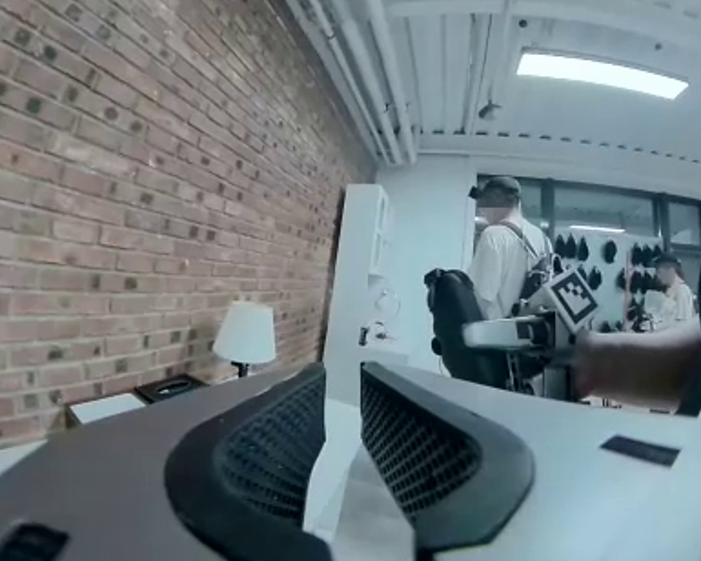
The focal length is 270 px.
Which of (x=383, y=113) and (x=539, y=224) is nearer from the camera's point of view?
(x=383, y=113)

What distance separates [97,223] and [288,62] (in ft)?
3.920

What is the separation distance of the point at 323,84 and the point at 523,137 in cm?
257.7

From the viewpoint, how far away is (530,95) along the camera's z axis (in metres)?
1.952

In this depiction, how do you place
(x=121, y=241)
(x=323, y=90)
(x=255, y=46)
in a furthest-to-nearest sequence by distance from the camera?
(x=323, y=90) → (x=255, y=46) → (x=121, y=241)

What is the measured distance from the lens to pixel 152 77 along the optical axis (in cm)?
52.8

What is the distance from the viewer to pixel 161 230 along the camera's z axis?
716mm

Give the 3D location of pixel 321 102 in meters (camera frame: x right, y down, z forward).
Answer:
(-0.186, -1.152, 1.540)

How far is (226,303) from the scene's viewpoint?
3.504ft

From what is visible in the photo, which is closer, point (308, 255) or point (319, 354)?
point (308, 255)

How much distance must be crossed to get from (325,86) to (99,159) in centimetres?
154.6

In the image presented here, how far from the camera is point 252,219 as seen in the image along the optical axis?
113.1 centimetres

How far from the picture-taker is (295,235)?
1.533 m

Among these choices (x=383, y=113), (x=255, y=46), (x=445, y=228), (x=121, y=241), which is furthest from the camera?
(x=445, y=228)

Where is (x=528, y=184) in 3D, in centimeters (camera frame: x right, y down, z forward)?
(230.7, -113.3, 303.3)

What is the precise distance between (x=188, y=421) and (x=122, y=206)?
784mm

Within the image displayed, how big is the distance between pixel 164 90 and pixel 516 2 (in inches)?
70.04

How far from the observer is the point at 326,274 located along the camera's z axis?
6.848 ft

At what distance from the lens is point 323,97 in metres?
1.541

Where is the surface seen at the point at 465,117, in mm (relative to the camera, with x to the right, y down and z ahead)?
(1274, -1711, 2508)

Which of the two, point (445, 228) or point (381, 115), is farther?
point (445, 228)

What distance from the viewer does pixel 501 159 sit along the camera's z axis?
2.800 metres

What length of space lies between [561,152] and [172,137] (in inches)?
148.77
